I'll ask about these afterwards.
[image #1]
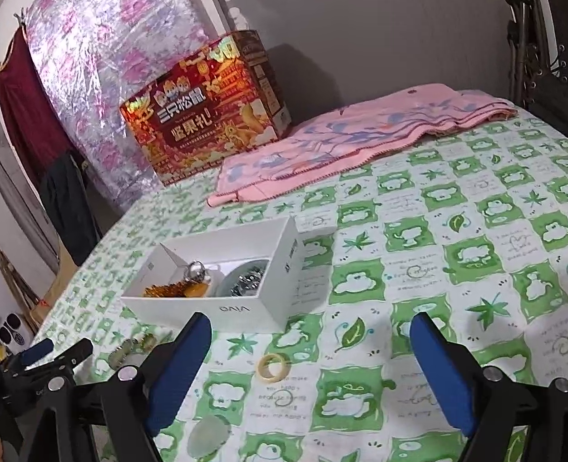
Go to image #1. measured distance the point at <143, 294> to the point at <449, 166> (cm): 39.4
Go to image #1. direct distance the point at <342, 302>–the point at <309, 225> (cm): 11.9
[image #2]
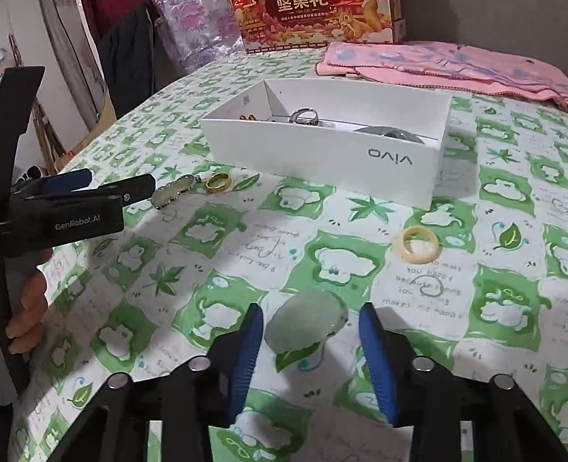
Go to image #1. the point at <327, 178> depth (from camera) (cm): 37.6
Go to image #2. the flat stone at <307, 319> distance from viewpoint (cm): 12.8
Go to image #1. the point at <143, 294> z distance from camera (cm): 29.1
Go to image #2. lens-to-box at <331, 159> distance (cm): 17.2
